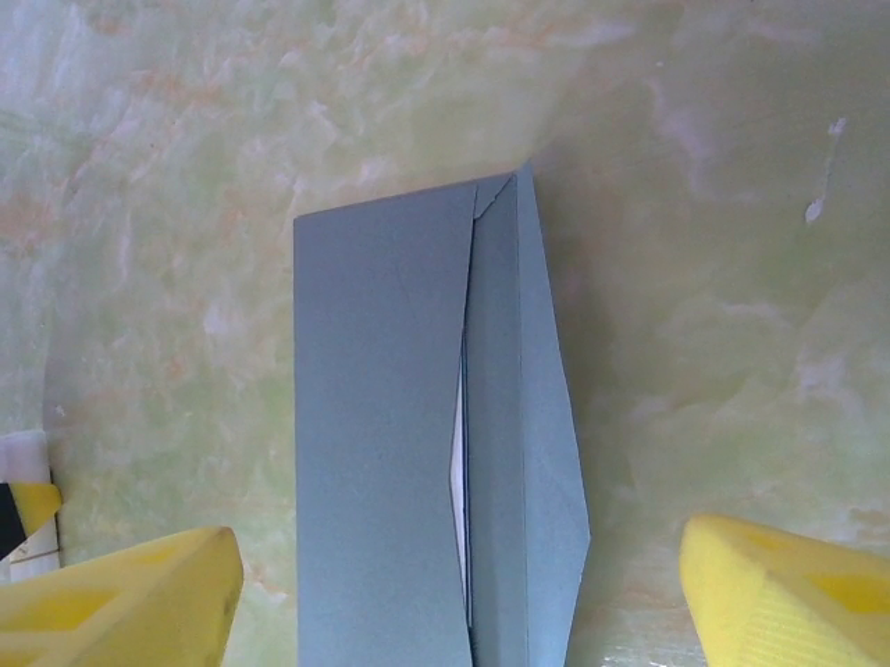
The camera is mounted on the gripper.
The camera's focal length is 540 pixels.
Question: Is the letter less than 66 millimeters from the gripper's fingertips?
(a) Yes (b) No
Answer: (b)

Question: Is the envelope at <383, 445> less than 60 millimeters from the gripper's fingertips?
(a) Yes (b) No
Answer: (b)

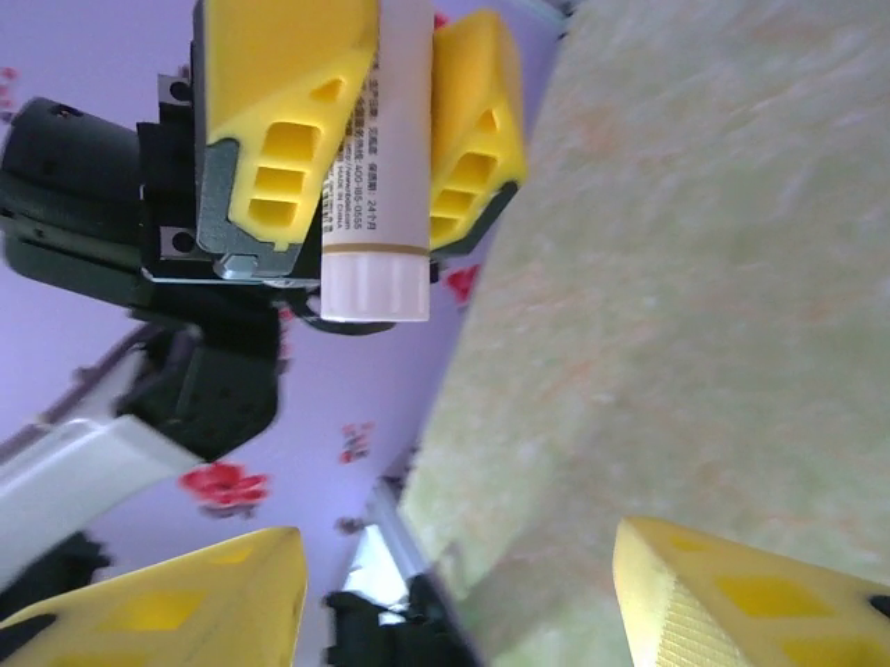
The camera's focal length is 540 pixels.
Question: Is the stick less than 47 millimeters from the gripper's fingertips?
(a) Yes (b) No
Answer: (b)

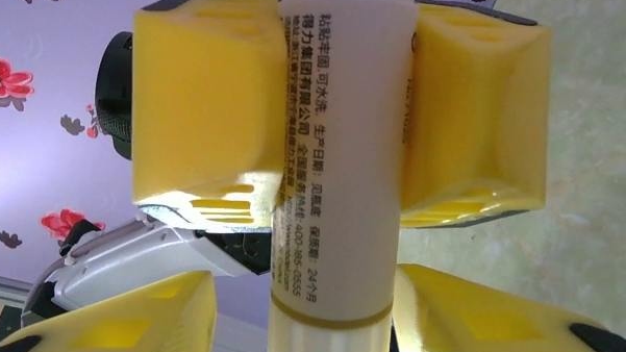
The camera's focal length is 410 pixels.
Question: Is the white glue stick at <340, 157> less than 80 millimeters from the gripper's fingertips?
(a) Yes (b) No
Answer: (a)

